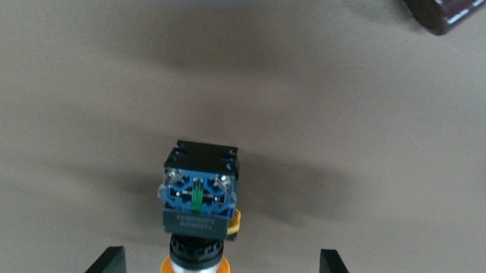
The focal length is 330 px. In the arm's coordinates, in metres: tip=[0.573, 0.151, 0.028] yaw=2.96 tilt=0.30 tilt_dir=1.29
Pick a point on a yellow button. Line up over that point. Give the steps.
Yellow button: pixel (196, 216)
Spot straight below the gripper: (227, 239)
Gap right in the picture ≈ -0.013 m
Gap up in the picture ≈ 0.021 m
Picture right, in the arm's axes = (cos(yaw), sin(yaw)) = (cos(2.96), sin(2.96)) = (-0.984, 0.181)
Picture up, in the arm's axes = (-sin(yaw), cos(yaw)) = (-0.181, -0.984)
Move = gap right × picture right + gap up × picture up = -0.013 × (-0.984, 0.181) + 0.021 × (-0.181, -0.984) = (0.009, -0.023) m
Goal = tip + move = (0.573, 0.151) + (0.009, -0.023) = (0.582, 0.128) m
Distance to move = √(0.009² + (-0.023)²) = 0.025 m
Lined up already (within 0.02 m)? 0.025 ≥ 0.02, so no
